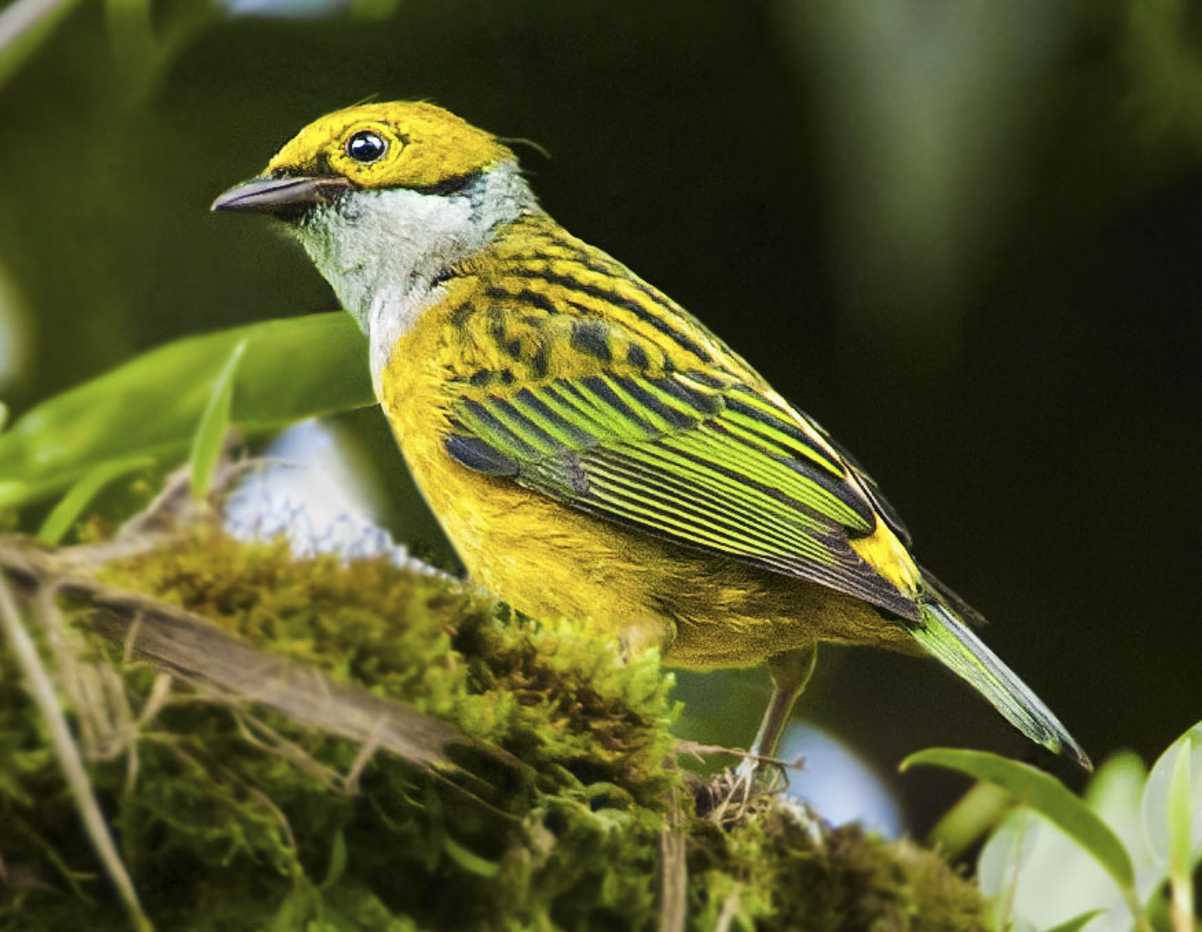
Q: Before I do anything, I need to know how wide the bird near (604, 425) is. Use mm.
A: 41 millimetres
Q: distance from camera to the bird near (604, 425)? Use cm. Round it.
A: 23 centimetres
